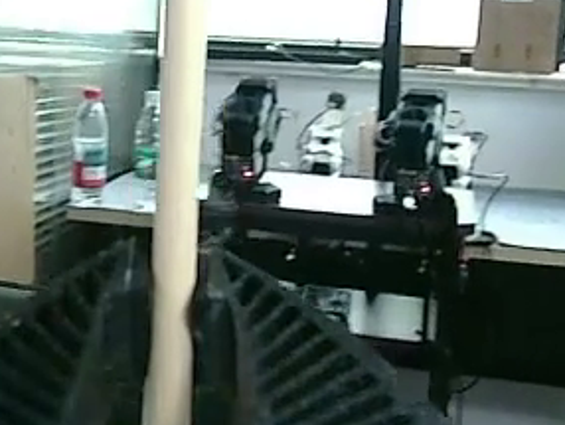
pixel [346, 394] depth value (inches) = 3.9
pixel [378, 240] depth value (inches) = 45.0
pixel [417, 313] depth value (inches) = 50.5
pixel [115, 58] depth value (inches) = 67.4
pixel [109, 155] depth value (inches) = 67.5
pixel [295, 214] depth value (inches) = 45.0
